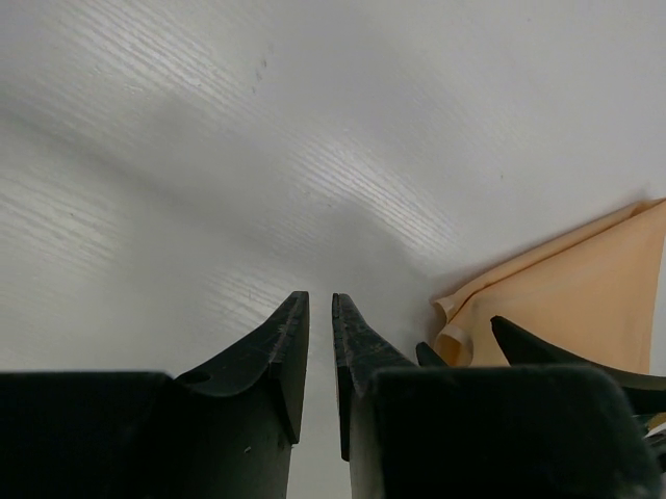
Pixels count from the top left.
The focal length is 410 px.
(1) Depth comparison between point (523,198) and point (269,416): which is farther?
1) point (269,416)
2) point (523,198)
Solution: 2)
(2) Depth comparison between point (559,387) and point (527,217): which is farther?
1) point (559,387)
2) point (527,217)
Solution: 2)
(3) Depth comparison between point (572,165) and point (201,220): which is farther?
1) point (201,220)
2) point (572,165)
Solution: 2)
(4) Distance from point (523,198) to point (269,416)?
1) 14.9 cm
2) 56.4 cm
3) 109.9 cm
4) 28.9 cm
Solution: 4)
